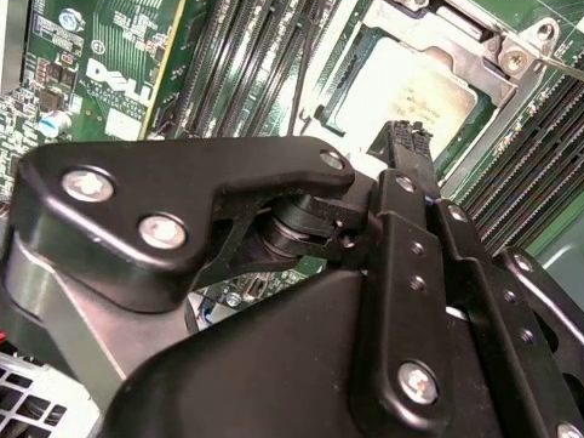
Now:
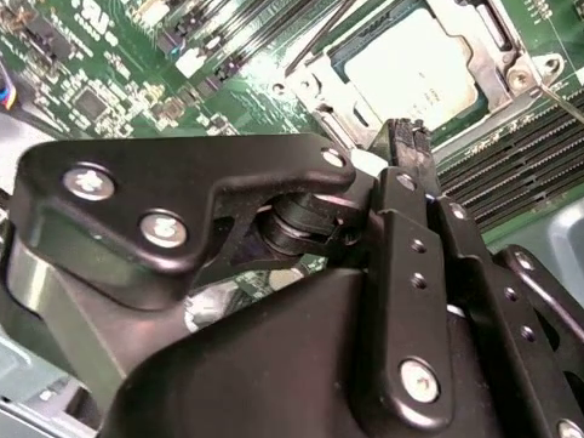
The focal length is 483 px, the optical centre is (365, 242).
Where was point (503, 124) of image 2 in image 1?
[520, 110]
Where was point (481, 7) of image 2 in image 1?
[442, 10]
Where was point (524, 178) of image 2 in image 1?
[567, 156]
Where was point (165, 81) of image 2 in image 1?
hidden
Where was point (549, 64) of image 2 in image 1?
[542, 32]
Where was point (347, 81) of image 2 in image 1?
[342, 135]
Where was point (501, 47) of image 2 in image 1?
[480, 39]
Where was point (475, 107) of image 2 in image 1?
[481, 107]
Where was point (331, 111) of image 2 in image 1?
hidden
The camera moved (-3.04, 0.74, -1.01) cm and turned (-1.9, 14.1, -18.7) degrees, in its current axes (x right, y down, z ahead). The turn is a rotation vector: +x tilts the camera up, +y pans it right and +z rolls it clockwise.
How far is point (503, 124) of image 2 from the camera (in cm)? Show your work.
Same point in image 1: (520, 110)
Lens distortion: small
Corrected for the turn = (520, 110) rotated by (1.9, -14.1, 18.7) degrees = (433, 136)
Shift in x = 433 - 503 = -70 px
Pixels from centre = 433 - 365 = 68 px
Depth = (focal length · move right - pixels from centre · move ahead) / shift = (483 · (-3.04) - 68 · (-1.01)) / (-70) = (-1468.32 - (-68.68)) / (-70) = -1399.64 / (-70) = 20.0 cm
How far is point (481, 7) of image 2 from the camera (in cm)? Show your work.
Same point in image 1: (442, 10)
Lens distortion: small
Corrected for the turn = (442, 10) rotated by (1.9, -14.1, 18.7) degrees = (397, 14)
Shift in x = 397 - 481 = -84 px
Pixels from centre = 397 - 365 = 32 px
Depth = (focal length · move right - pixels from centre · move ahead) / shift = (483 · (-3.04) - 32 · (-1.01)) / (-84) = (-1468.32 - (-32.32)) / (-84) = -1436 / (-84) = 17.1 cm
